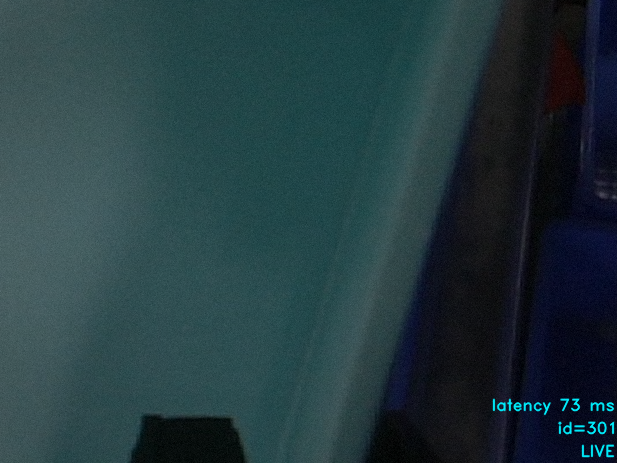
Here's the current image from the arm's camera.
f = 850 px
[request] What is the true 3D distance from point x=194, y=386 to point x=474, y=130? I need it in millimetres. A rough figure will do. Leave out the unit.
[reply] 242
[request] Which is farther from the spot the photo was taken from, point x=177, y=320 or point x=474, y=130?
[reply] point x=474, y=130
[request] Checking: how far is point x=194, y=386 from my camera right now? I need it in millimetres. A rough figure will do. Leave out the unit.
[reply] 185
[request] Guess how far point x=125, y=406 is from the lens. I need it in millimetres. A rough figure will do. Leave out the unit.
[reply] 186
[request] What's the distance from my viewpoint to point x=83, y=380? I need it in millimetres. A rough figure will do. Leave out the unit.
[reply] 186
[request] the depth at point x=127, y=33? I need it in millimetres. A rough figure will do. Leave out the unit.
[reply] 197
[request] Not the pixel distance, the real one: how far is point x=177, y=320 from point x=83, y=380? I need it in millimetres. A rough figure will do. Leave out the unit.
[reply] 25
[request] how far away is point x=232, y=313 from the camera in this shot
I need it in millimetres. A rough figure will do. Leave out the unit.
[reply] 188
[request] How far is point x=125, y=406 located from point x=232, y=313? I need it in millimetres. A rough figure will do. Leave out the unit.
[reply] 31
